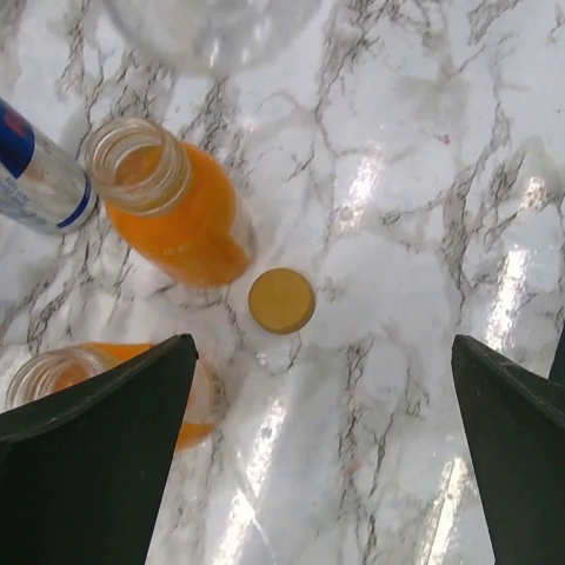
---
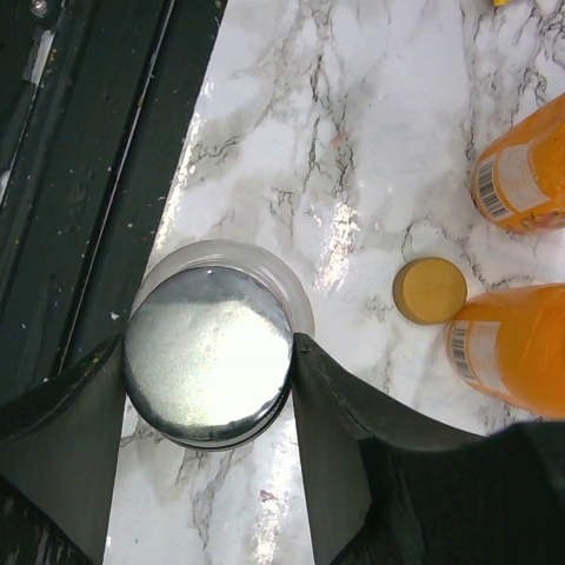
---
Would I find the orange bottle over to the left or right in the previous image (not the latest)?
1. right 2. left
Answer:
2
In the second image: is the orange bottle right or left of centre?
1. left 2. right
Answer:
2
